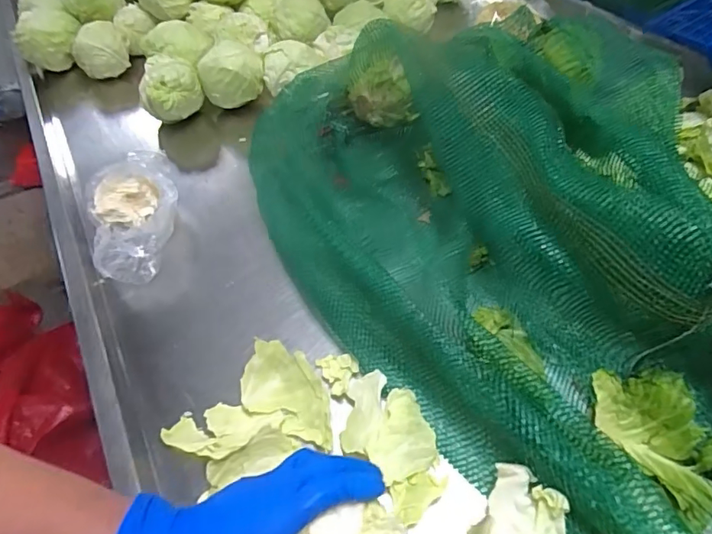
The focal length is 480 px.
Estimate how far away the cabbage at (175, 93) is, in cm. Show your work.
Opposite edges: (166, 55), (166, 124)
Actual size: about 12.0 cm
Size in the image = 124 - 55 = 69 px
Distance = focal length * actual size / size in the image = 480 * 12.0 / 69 = 83.5 cm
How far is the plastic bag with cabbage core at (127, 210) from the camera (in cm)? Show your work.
Opposite edges: (132, 152), (132, 285)
Actual size: about 18.0 cm
Size in the image = 285 - 152 = 133 px
Distance = focal length * actual size / size in the image = 480 * 18.0 / 133 = 65.0 cm
